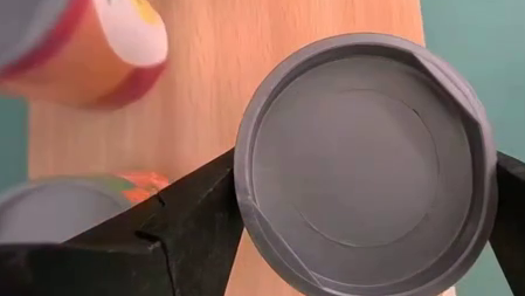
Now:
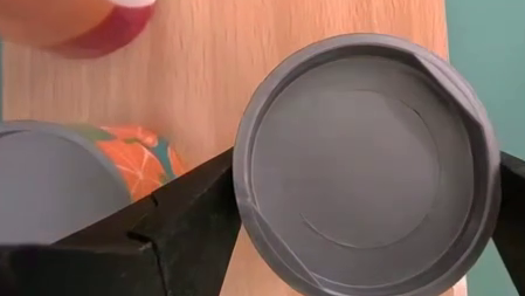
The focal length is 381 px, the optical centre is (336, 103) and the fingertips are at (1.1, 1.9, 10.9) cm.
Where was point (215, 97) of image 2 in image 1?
[221, 142]
